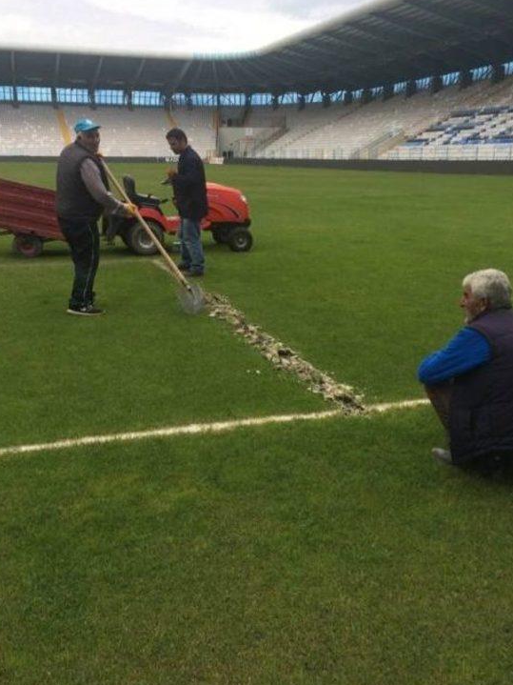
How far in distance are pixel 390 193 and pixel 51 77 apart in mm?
59242

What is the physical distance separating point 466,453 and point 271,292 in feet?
16.5

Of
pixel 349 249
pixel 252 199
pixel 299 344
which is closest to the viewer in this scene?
pixel 299 344

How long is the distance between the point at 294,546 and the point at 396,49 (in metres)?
57.5

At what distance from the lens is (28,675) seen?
2400 millimetres

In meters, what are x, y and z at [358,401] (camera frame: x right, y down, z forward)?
(0.72, 0.42, 4.87)

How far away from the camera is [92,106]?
7565 cm

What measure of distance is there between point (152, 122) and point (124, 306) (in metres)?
73.8

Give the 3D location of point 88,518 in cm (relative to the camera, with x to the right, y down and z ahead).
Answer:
(-81, 85, 334)

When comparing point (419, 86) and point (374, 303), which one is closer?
point (374, 303)

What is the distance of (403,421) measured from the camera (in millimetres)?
4509

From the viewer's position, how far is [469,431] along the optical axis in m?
3.57

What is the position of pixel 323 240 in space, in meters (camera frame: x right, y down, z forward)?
(1.26, -1.94, 12.95)

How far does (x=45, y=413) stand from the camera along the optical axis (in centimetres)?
464

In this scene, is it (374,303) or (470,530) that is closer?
(470,530)

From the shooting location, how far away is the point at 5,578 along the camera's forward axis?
2.89 meters

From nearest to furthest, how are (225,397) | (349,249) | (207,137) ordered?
(225,397)
(349,249)
(207,137)

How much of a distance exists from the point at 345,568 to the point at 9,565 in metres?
1.45

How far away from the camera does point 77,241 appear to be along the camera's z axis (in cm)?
721

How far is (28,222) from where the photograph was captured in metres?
10.4

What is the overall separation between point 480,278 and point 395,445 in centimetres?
114

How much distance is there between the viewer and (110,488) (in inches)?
142

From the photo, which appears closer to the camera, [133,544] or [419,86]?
[133,544]
